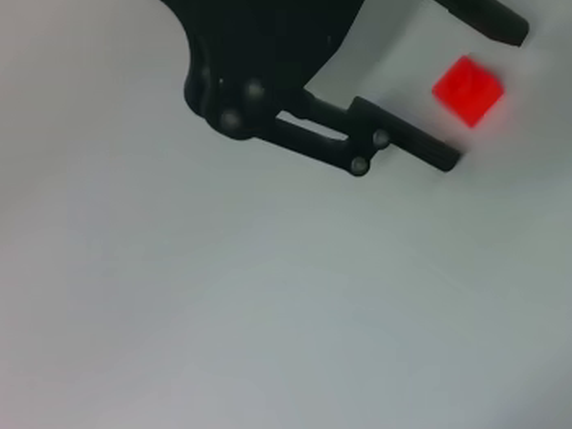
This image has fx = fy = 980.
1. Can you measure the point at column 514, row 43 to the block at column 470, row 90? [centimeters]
Somewhere around 2.1 centimeters.
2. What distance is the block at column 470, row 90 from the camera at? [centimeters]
About 29.9 centimeters.
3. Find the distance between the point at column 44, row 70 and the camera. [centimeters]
Depth: 41.3 centimeters.
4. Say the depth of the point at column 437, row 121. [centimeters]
Estimated at 31.1 centimeters.
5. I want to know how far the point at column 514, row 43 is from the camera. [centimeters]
About 30.2 centimeters from the camera.
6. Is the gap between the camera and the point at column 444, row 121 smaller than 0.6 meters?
yep
